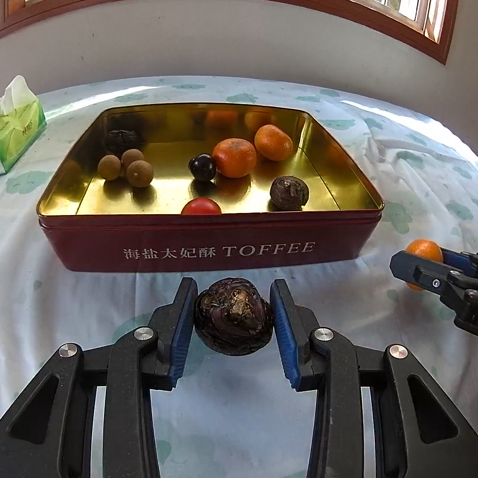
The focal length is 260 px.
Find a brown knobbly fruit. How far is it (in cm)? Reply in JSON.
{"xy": [289, 193], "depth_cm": 20.8}
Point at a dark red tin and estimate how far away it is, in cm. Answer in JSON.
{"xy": [214, 250], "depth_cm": 15.2}
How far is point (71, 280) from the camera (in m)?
0.15
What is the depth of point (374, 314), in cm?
15.1
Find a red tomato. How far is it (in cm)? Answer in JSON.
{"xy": [201, 207], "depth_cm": 17.4}
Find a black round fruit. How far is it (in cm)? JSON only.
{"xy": [201, 168], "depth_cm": 22.3}
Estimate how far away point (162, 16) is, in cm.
49.5
